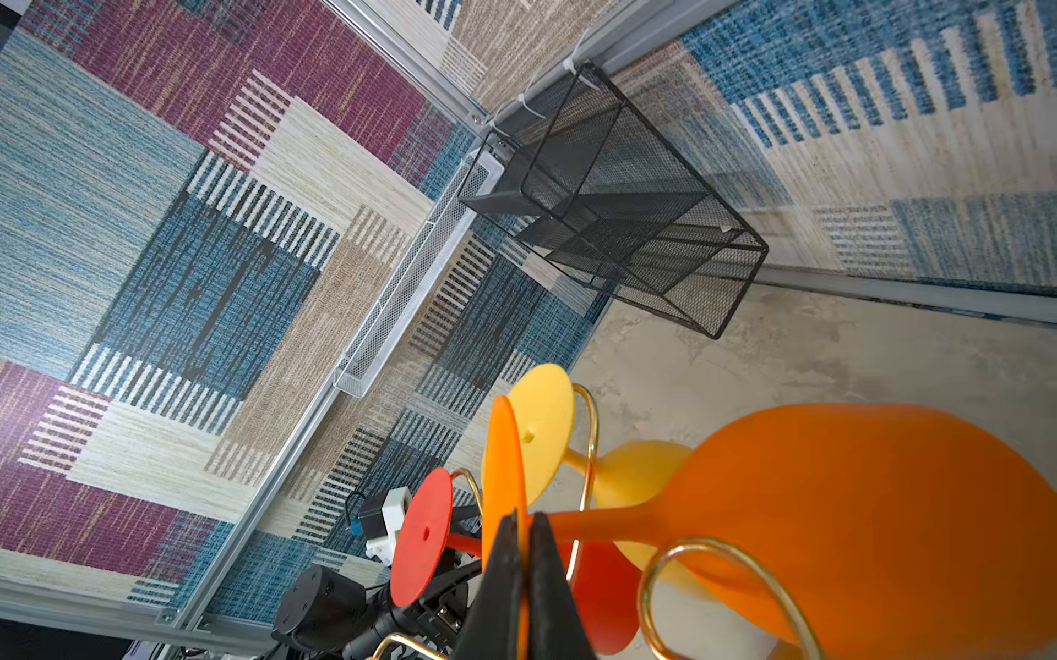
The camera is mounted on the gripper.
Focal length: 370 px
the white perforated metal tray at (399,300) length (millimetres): 442
